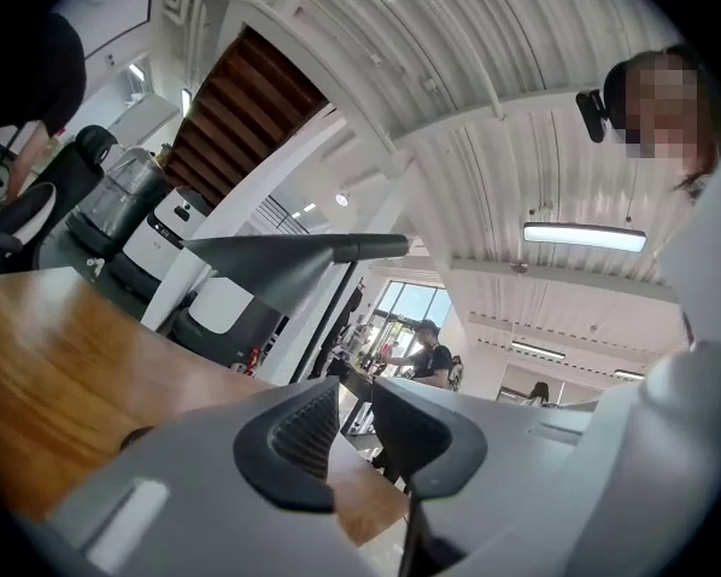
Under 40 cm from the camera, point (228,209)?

No.

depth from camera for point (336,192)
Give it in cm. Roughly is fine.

689 cm.

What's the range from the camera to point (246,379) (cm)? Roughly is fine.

55 cm.

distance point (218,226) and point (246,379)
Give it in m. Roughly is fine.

0.92 m.

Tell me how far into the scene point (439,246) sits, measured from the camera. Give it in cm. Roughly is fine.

243 cm.

